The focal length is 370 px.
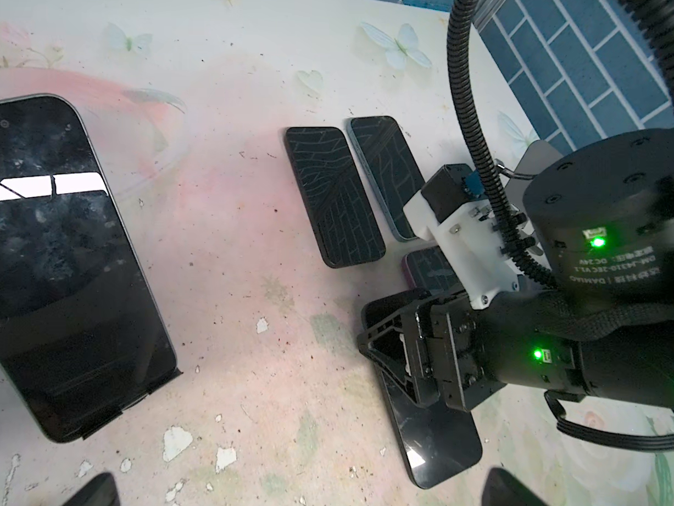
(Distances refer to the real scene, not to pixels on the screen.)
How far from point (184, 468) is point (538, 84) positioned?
768 millimetres

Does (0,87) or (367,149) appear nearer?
(0,87)

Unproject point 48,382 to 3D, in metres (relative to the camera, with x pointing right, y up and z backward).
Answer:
(-0.139, -0.058, -0.160)

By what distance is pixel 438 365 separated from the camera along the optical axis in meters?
0.249

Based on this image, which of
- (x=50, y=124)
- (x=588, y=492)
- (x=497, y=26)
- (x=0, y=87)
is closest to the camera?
(x=50, y=124)

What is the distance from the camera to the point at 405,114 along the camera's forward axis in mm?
508

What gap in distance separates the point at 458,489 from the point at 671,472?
0.317 m

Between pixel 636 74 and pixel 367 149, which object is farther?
pixel 636 74

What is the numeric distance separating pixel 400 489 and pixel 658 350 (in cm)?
20.3

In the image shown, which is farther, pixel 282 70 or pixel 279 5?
pixel 279 5

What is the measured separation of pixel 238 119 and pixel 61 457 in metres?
0.304

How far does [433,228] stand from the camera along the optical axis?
10.68 inches

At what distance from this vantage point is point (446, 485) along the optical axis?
0.318 metres

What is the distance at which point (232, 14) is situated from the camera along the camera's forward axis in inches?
17.11

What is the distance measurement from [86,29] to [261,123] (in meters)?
0.180

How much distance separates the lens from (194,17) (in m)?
0.404

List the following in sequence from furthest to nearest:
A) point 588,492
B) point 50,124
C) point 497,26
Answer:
point 497,26
point 588,492
point 50,124

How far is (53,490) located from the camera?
0.196m

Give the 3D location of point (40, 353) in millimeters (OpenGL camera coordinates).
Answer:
(-139, -43, -156)

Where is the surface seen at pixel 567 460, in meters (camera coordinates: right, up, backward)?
(0.231, -0.197, -0.393)

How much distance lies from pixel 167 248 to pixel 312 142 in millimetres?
189

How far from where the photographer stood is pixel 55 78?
0.301 m

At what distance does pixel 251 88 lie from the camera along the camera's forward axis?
40.1 cm
